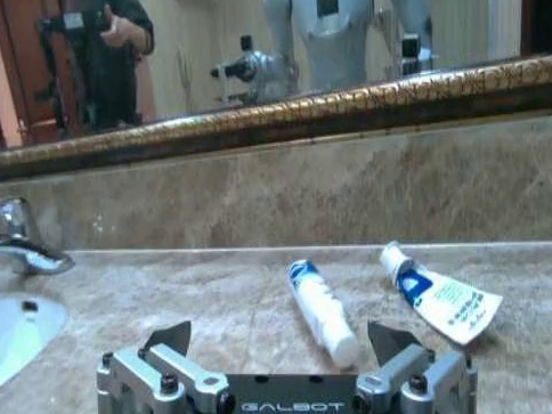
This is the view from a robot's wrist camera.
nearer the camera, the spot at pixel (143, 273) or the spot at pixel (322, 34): the spot at pixel (143, 273)
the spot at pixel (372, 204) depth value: 21.7 inches
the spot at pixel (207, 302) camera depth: 19.9 inches
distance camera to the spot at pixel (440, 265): 19.4 inches
